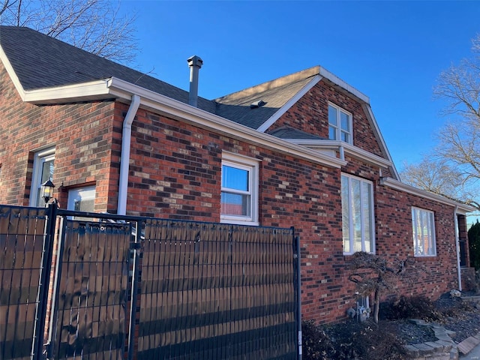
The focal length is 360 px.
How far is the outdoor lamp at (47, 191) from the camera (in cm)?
462.9
